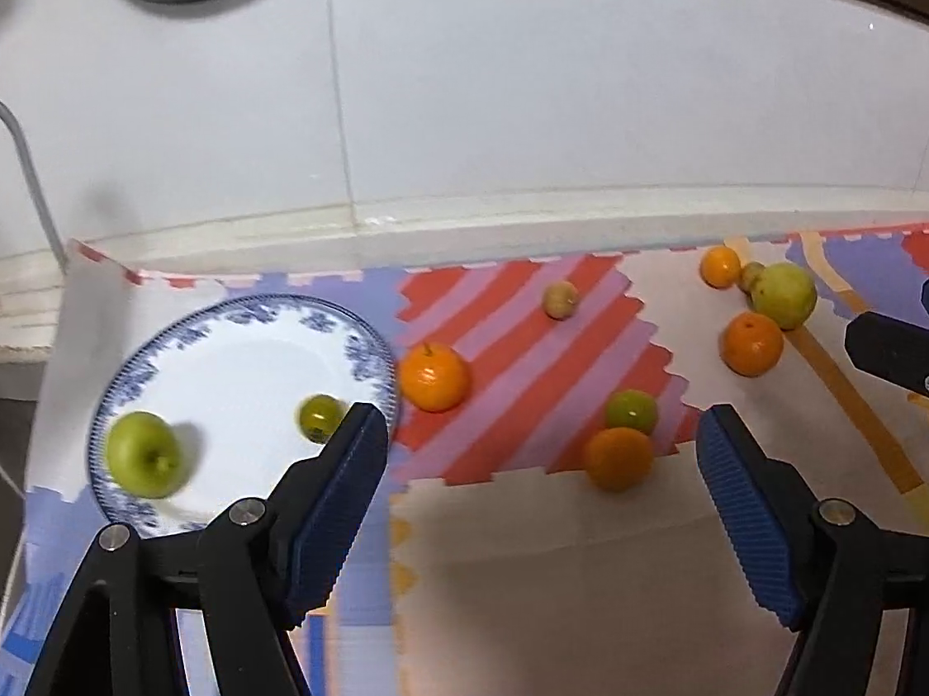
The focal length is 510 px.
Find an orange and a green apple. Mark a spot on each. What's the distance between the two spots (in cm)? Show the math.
Orange: pixel (430, 375), depth ≈ 27.3 cm
Green apple: pixel (632, 409), depth ≈ 26.6 cm
Difference in the image plane ≈ 11.2 cm
Depth difference = 27.3 - 26.6 = 0.7 cm
Distance = sqrt(difference in the image plane^2 + depth difference^2) = sqrt(11.2^2 + 0.7^2) = 11.2 cm
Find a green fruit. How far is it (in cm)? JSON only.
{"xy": [145, 461], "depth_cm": 19.4}
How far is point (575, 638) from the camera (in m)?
0.179
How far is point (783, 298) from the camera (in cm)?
33.6
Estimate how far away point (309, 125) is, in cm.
33.1
